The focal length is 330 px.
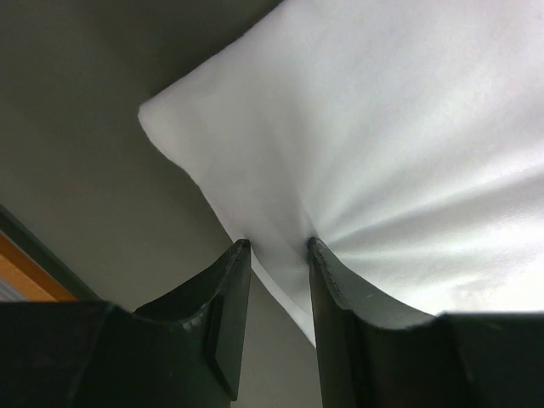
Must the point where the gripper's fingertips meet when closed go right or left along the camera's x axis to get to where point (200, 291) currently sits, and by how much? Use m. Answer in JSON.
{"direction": "left", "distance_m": 0.021}

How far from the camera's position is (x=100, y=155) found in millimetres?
152

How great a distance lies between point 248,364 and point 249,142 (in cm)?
15.0

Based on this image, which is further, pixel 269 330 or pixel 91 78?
pixel 269 330

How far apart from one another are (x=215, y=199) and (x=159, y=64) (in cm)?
5.8

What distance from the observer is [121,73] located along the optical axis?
128mm

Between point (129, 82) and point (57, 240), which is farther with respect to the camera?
point (57, 240)

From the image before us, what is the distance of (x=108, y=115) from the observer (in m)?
0.14

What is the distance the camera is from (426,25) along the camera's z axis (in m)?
0.10

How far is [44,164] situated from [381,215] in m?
0.16

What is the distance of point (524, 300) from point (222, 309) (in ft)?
0.43

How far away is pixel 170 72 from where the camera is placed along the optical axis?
0.404 ft

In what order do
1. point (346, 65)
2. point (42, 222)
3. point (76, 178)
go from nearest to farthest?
point (346, 65) < point (76, 178) < point (42, 222)

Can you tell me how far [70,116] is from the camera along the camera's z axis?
0.14 meters

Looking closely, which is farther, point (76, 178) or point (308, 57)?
point (76, 178)

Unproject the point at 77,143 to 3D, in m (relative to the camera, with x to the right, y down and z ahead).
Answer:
(-0.091, -0.028, 0.152)

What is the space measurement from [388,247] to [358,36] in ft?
0.27

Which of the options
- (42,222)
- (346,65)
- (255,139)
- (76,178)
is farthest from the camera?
(42,222)

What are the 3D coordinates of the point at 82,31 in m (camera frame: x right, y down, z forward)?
(-0.073, -0.065, 0.123)

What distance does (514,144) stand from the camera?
108mm

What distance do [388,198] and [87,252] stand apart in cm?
16.8

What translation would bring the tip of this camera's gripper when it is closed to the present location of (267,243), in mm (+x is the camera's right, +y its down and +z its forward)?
(-5, -1, 4)

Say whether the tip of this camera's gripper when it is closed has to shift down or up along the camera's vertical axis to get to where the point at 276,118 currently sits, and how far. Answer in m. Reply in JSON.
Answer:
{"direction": "up", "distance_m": 0.051}

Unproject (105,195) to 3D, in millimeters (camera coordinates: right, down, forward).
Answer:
(-85, -4, 165)

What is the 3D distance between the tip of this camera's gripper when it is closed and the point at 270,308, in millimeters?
48

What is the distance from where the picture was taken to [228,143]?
0.13 m

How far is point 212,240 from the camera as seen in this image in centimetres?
16.3
